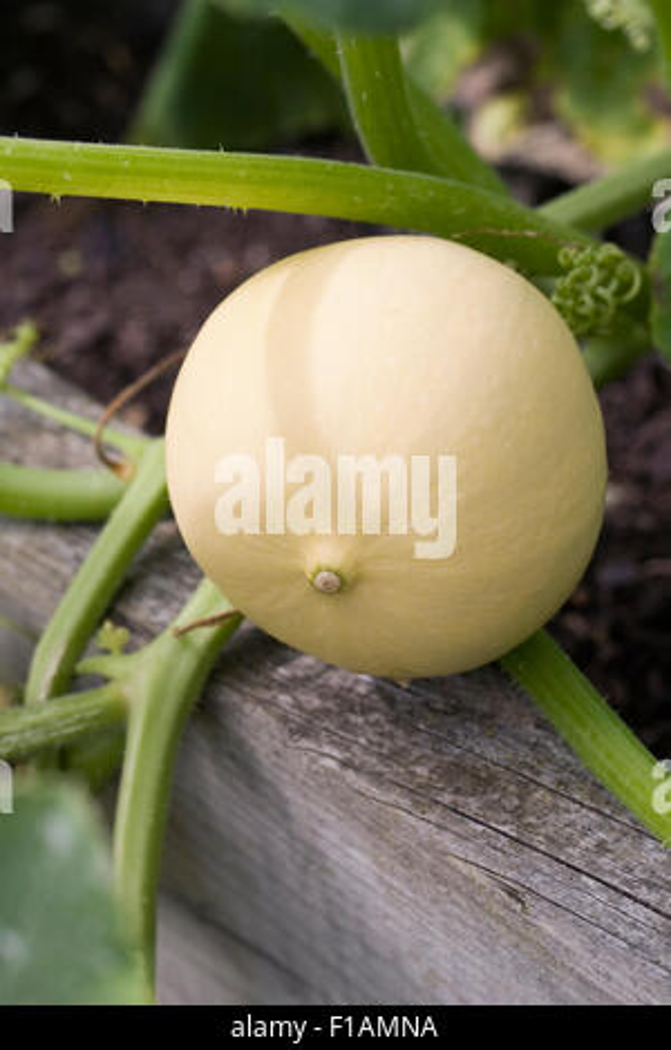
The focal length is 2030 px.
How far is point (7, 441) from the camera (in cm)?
76.4
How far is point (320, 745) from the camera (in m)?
0.615
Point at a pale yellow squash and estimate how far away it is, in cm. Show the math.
Pixel: (405, 403)
Endpoints: (280, 264), (522, 640)
Size in the image = √((522 - 280)² + (640 - 264)²) = 447 px
Real size ≈ 12.0 cm
Distance from the camera = focal length × real size / size in the image = 2030 × 12.0 / 447 = 54.5 cm
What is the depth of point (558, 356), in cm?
55.2
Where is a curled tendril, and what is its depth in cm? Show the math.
Pixel: (593, 287)
Endpoints: (573, 331), (613, 244)
Size in the image = √((613 - 573)² + (331 - 244)²) = 96 px
Real size ≈ 3.0 cm
Distance from the camera = focal length × real size / size in the image = 2030 × 3.0 / 96 = 63.4 cm
